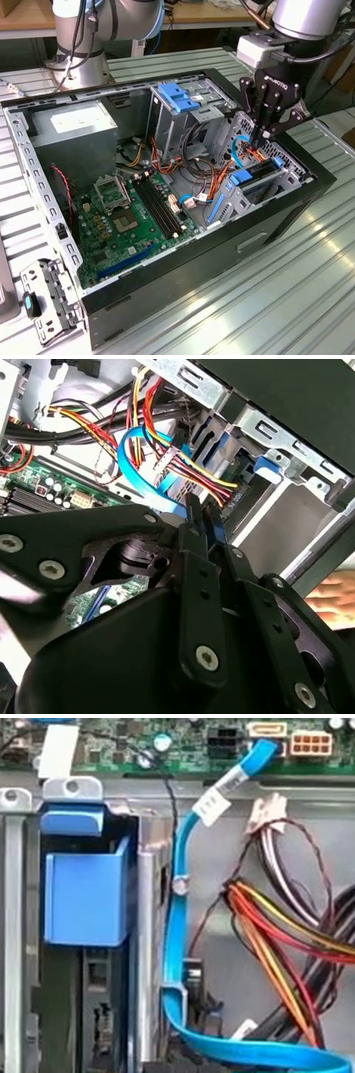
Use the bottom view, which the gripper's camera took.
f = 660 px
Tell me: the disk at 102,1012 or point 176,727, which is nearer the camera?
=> the disk at 102,1012
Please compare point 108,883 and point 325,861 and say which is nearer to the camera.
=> point 108,883
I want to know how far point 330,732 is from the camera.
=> around 12.1 inches
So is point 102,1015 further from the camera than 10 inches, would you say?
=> no
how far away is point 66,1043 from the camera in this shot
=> around 7.7 inches
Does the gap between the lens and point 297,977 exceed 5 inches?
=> yes
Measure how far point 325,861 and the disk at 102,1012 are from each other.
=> around 6.8 inches
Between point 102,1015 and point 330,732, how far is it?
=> around 7.3 inches
